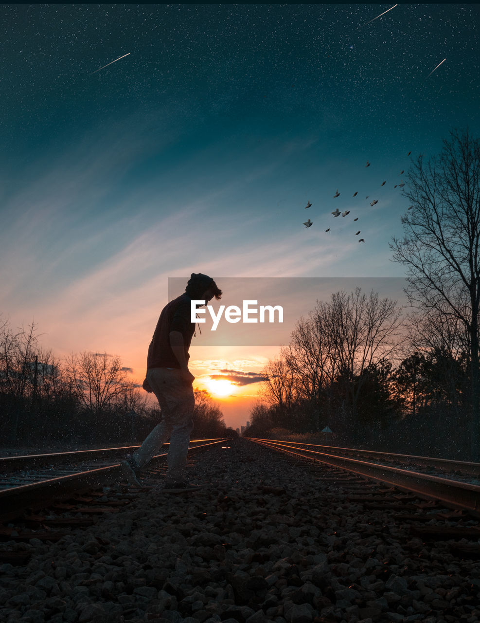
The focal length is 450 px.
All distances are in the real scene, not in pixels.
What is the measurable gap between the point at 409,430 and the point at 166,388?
2339cm

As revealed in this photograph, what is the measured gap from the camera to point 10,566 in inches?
84.0

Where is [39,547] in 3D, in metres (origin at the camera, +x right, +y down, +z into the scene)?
(-1.08, 1.27, 2.41)

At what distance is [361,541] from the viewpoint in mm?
2623

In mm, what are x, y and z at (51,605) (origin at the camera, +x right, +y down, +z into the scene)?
(-689, 1074, 1640)

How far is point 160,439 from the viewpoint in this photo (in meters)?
4.47

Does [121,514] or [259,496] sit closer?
[121,514]

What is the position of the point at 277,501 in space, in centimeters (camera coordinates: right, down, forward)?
(33, 166, 394)

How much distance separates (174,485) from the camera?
4.54m

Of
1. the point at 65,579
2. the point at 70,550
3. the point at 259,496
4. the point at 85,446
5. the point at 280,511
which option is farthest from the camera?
the point at 85,446

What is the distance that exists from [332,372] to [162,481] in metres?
33.3

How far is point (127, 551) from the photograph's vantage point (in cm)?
233

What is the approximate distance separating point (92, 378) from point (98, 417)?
1682cm

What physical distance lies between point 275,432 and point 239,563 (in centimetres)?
5951

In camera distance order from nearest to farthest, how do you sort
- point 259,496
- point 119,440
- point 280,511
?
1. point 280,511
2. point 259,496
3. point 119,440

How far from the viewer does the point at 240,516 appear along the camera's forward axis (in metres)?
3.28

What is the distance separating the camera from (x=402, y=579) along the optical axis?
192 centimetres

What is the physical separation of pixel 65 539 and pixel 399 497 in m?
3.03

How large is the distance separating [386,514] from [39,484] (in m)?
2.76

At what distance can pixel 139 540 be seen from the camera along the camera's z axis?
258cm

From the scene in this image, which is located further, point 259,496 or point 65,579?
point 259,496

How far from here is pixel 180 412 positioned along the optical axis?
4441mm
